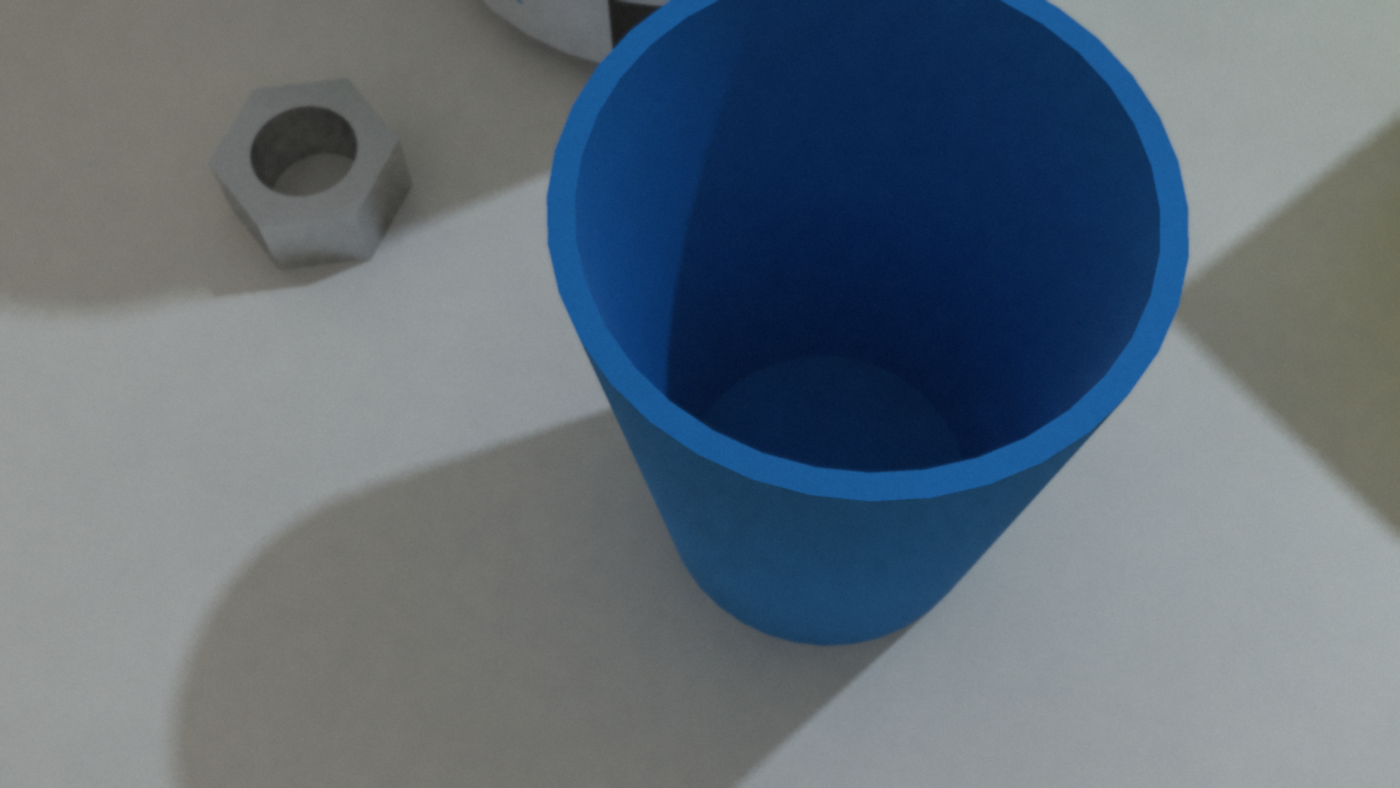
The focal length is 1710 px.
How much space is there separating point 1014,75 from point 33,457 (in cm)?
15.7

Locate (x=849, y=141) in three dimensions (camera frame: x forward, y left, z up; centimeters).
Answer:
(21.9, -1.9, 3.2)

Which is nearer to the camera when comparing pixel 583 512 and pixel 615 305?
pixel 615 305

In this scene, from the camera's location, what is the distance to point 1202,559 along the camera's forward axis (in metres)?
0.250

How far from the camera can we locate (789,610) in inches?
8.83

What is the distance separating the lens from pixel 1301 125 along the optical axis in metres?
0.282

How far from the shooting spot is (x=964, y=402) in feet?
0.811

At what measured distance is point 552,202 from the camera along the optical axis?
7.13 inches

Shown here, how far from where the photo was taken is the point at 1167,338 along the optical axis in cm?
26.5

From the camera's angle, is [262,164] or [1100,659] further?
[262,164]

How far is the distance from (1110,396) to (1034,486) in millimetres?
16

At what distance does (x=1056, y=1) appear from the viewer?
293 millimetres

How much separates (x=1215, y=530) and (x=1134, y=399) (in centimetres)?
2.3

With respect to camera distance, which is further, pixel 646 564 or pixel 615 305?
pixel 646 564

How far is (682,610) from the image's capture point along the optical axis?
0.248m

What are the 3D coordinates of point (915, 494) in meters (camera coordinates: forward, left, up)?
(0.167, -0.021, -0.010)

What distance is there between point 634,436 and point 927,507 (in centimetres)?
3.5
